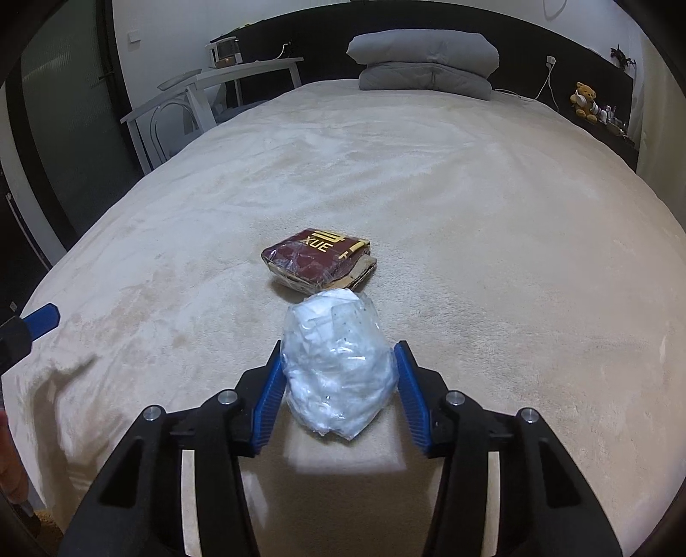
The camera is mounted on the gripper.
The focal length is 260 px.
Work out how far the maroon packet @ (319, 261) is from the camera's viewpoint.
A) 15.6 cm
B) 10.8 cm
A) 15.6 cm
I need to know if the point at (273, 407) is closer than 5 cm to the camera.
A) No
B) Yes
A) No
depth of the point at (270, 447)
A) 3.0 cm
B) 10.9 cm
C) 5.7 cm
B) 10.9 cm
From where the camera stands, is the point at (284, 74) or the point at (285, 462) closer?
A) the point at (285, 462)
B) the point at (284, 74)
A) the point at (285, 462)
